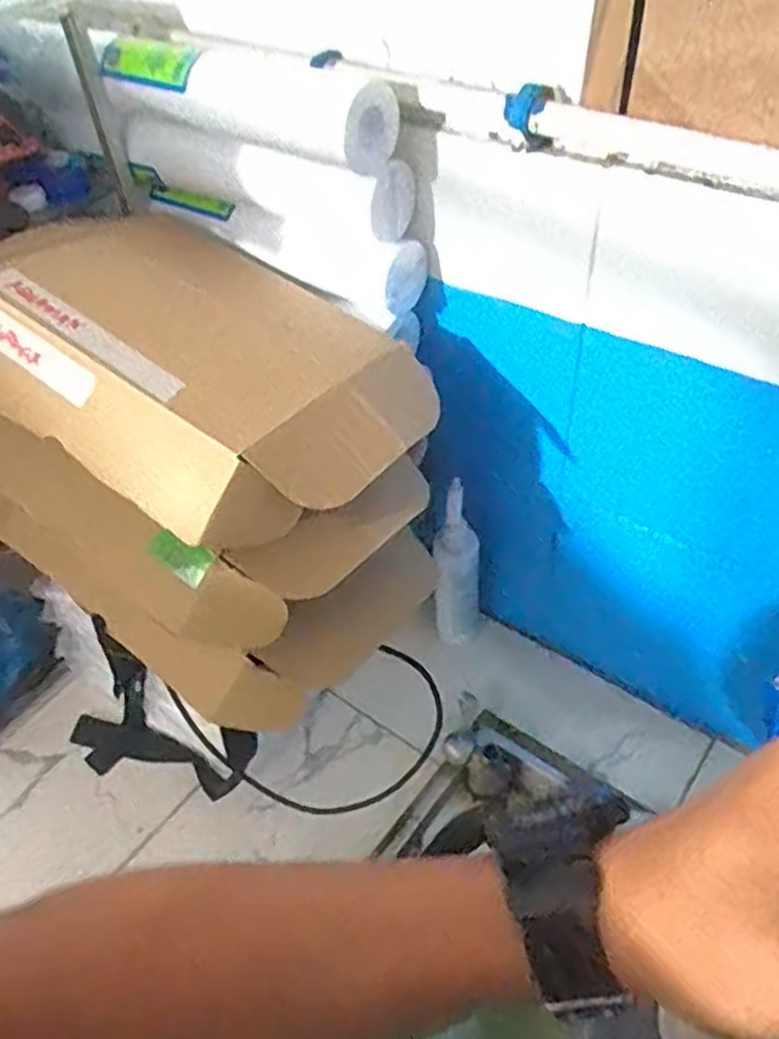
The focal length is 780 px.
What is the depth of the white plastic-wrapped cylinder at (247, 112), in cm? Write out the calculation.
Edge pixels: (100, 71), (399, 134)
Physical span ≈ 24.7 cm
Span in pixels = sqrt((399 - 100)^2 + (134 - 71)^2) = 306 px
Depth = focal length * physical span / span in pixels = 780 * 24.7 / 306 = 63.0 cm
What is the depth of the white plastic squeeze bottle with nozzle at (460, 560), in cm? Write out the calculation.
Edge pixels: (455, 477), (457, 644)
Physical span ≈ 18.4 cm
Span in pixels = sqrt((457 - 455)^2 + (644 - 477)^2) = 167 px
Depth = focal length * physical span / span in pixels = 780 * 18.4 / 167 = 85.9 cm
